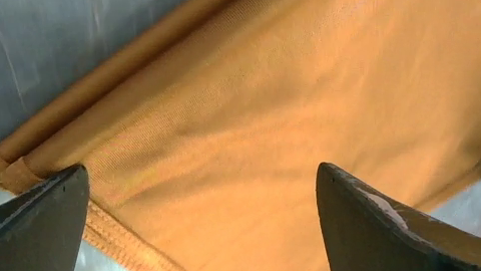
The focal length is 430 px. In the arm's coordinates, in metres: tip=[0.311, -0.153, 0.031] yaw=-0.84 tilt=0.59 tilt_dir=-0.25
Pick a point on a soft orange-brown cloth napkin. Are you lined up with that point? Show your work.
Soft orange-brown cloth napkin: at (338, 56)
Where the gripper would land: (173, 144)
Error right in the picture ≈ 0.079 m
Error up in the picture ≈ 0.019 m
Picture right, in the arm's axes = (cos(yaw), sin(yaw)) = (cos(-0.84), sin(-0.84)) = (0.667, -0.745)
Picture up, in the arm's axes = (-sin(yaw), cos(yaw)) = (0.745, 0.667)
Move = error right × picture right + error up × picture up = 0.079 × (0.667, -0.745) + 0.019 × (0.745, 0.667) = (0.067, -0.046) m
Goal = tip + move = (0.311, -0.153) + (0.067, -0.046) = (0.378, -0.199) m
Distance to move = √(0.067² + (-0.046)²) = 0.081 m
Lined up (within 0.02 m)? 0.081 ≥ 0.02, so no
